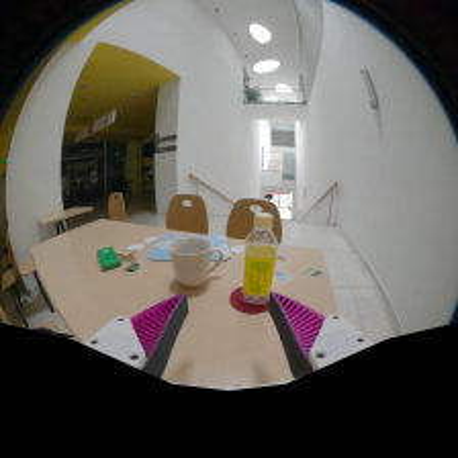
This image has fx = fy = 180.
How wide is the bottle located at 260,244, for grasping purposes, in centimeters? 4.9 centimeters
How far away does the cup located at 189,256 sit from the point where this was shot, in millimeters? 336 millimeters
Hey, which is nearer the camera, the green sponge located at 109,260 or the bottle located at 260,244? the bottle
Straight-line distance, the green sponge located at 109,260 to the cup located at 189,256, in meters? 0.295 meters
